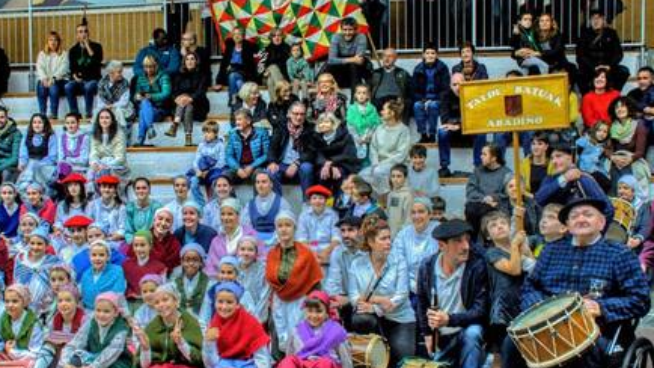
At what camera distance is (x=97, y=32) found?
1838 centimetres

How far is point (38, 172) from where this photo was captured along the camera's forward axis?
42.4ft

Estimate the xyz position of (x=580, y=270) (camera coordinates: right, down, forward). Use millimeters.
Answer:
(1534, 525, 5926)

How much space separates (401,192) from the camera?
10612mm

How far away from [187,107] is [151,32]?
4.87 meters

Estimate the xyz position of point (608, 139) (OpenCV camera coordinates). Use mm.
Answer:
(3386, -531, 11904)

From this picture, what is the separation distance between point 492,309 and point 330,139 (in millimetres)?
5069

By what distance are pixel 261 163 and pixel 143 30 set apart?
7178mm

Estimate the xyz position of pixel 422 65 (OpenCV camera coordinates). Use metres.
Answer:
(1.30, -1.61, 13.39)

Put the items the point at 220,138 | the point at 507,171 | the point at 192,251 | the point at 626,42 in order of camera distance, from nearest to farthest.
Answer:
the point at 192,251, the point at 507,171, the point at 220,138, the point at 626,42

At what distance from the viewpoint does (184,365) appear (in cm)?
741

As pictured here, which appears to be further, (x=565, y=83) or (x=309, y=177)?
(x=309, y=177)

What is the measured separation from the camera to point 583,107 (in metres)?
12.6

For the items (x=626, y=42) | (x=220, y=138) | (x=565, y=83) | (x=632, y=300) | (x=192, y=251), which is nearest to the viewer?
(x=632, y=300)

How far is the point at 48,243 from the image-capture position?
9.73 metres

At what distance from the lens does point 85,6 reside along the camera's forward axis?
1813cm

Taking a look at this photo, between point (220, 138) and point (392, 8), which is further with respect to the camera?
point (392, 8)

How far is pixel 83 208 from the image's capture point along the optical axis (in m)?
11.6

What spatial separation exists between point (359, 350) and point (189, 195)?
423 centimetres

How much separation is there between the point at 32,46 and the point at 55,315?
36.1 ft

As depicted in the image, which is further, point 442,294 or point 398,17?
point 398,17

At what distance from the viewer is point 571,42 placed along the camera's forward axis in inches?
616

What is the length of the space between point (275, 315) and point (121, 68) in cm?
749
